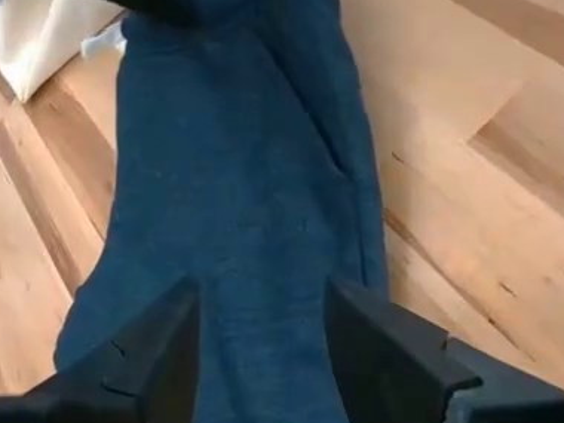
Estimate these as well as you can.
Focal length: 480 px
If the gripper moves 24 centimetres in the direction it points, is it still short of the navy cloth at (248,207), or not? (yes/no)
no
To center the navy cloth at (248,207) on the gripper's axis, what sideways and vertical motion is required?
right: 0.3 centimetres / down: 2.4 centimetres
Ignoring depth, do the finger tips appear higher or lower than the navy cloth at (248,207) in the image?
lower
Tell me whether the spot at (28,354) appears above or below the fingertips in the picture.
below
